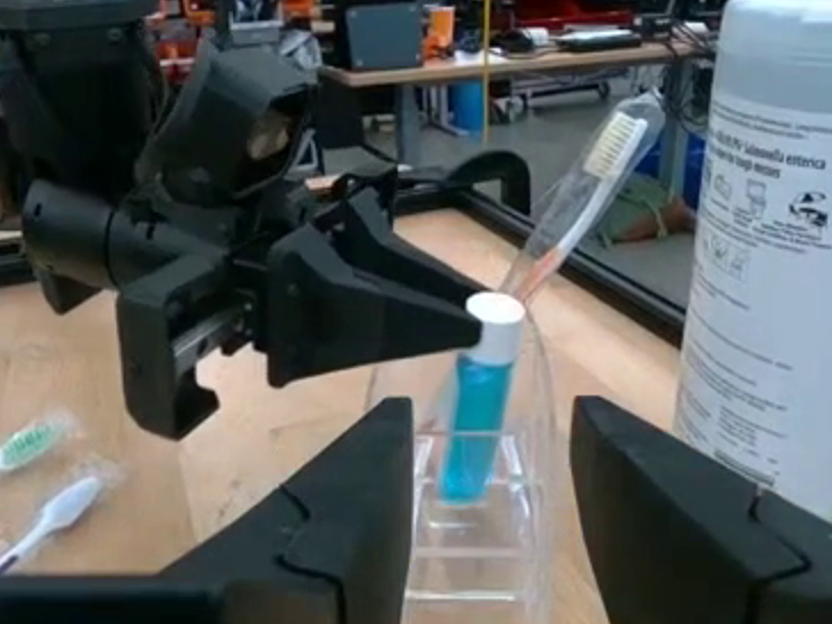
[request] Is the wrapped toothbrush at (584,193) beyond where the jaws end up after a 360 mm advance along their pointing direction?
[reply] Nope
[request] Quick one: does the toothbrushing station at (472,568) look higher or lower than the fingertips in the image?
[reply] The toothbrushing station at (472,568) is lower in the image.
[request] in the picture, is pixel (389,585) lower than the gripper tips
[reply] Yep.
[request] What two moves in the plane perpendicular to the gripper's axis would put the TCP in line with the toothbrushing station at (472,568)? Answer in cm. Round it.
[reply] The sideways and vertical offset from the gripper's axis to the toothbrushing station at (472,568) is 1 cm right and 15 cm down.
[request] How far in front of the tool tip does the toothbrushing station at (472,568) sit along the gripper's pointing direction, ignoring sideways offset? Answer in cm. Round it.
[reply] The toothbrushing station at (472,568): 15 cm.
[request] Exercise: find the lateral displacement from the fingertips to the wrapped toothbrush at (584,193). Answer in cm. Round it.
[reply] I'd say 6 cm right.
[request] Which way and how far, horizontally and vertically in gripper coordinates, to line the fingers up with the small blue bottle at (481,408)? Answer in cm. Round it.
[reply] Aligning the claw with the small blue bottle at (481,408) in the gripper's own frame takes 1 cm right and 9 cm down.
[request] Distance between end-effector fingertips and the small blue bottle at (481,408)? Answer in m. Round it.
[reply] The small blue bottle at (481,408) is 0.18 m away.
